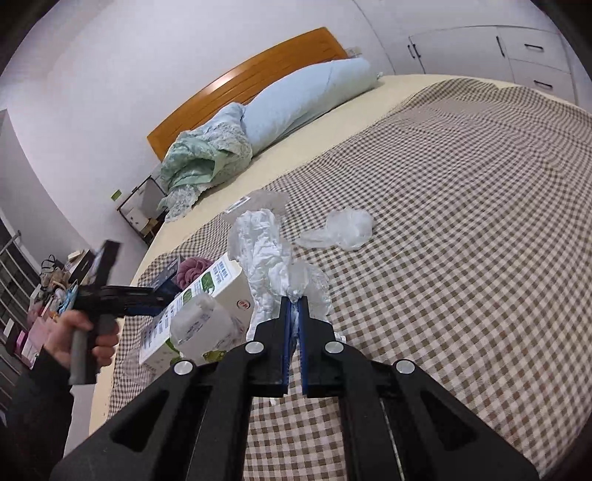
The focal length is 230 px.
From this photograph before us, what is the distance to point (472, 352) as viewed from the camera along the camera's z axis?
0.137 meters

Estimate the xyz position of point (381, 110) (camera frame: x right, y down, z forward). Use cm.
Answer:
(31.6, -49.5, 67.9)

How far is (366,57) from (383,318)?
7.170 ft

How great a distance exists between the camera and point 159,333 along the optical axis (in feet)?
0.873

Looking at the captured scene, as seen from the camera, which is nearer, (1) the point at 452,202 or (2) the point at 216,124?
(1) the point at 452,202

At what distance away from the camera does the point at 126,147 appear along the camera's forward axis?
1.445 m

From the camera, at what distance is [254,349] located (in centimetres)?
7.7

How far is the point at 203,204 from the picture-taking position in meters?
0.943

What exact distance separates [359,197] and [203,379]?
37.3cm

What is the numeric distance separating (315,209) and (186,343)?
12.62 inches

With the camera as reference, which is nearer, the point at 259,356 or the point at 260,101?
the point at 259,356

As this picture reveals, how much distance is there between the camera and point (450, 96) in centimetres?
48.9

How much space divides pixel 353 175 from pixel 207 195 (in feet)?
2.613

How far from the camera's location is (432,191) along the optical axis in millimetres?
295

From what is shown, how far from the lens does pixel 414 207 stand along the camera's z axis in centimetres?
29.6

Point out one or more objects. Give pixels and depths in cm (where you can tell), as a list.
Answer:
- blue pillow [306, 100]: 98.2 cm
- clear bag [340, 229]
- green quilt [203, 155]: 87.5 cm
- wooden headboard [244, 81]: 138.4 cm
- translucent plastic jug [203, 325]: 21.9 cm
- clear wrapper [266, 199]

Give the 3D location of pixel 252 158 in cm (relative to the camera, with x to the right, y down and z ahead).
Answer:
(-21.4, -44.6, 108.4)

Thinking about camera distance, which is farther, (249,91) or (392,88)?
(249,91)
